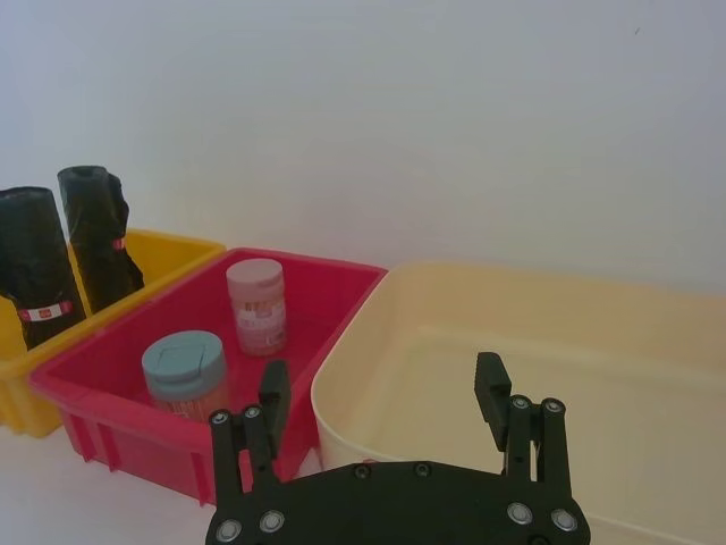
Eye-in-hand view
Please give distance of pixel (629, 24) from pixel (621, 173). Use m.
0.127 m
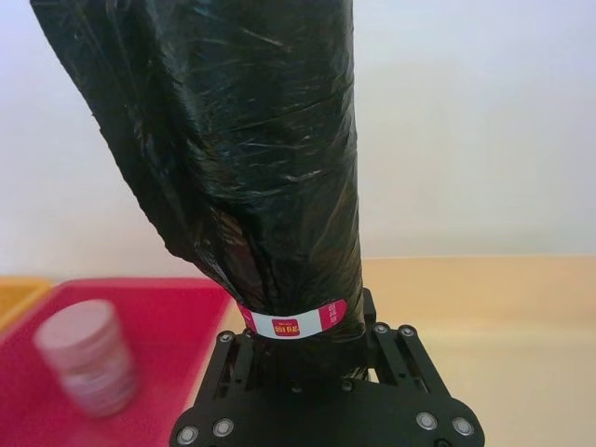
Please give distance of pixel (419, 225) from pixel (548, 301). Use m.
0.133 m
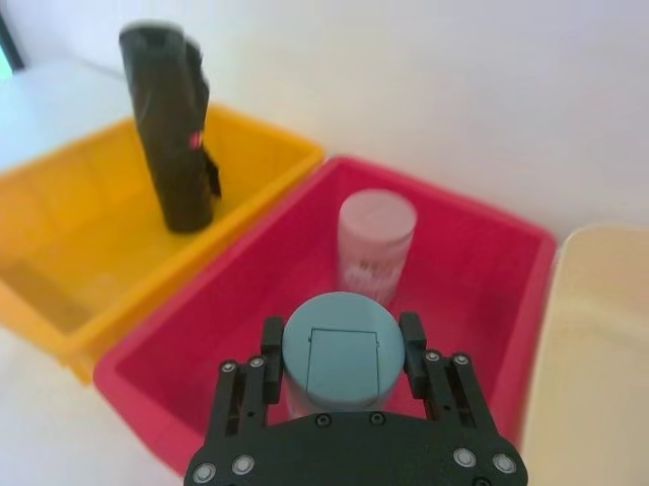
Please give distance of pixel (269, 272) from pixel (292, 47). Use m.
0.247 m
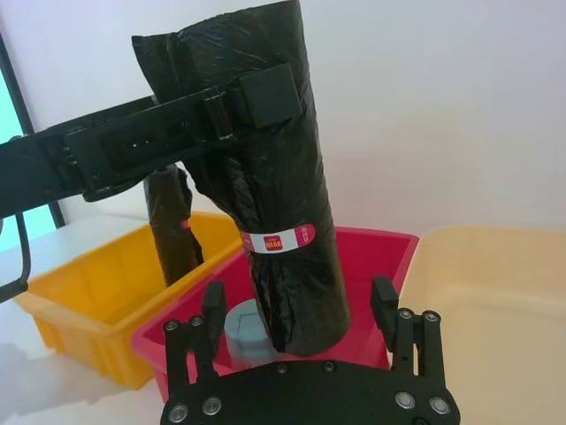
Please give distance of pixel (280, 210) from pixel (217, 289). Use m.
0.049 m
